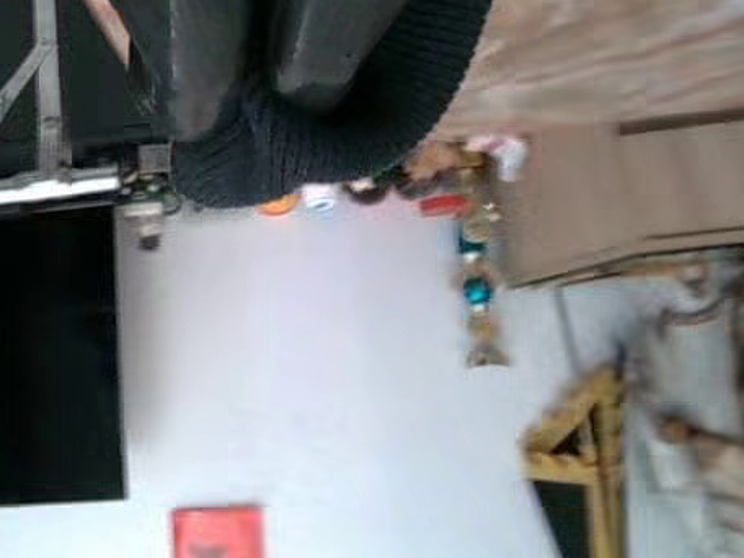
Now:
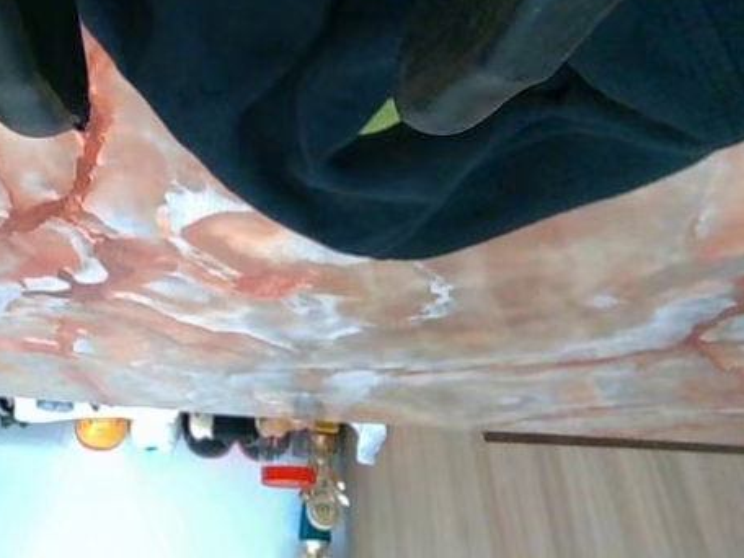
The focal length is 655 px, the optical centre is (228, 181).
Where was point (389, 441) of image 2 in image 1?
[530, 158]
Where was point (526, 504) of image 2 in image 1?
[656, 179]
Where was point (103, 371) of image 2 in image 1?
hidden
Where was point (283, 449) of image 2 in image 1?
[434, 186]
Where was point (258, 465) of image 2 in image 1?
[414, 202]
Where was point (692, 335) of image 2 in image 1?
out of view
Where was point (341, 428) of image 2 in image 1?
[484, 159]
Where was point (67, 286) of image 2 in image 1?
hidden
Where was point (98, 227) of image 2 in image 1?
hidden
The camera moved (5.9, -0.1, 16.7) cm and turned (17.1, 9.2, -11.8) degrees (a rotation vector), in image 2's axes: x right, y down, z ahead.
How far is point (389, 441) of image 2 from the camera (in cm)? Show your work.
Match in image 1: (530, 158)
Lens distortion: small
Corrected for the turn = (530, 158) rotated by (-17.1, -9.2, 11.8) degrees = (400, 404)
Parallax in y = 404 − 441 = -37 px
Pixels from centre = 404 − 181 = 223 px
Depth = (focal length × move down − pixels from centre × move ahead) / parallax = (655 × (-0.1) − 223 × 16.7) / (-37) = (-65.5 − 3724.1) / (-37) = -3789.6 / (-37) = 102.4 cm
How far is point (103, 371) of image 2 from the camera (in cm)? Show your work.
Match in image 1: hidden, so can't triangulate
Depth ≈ 55.5 cm
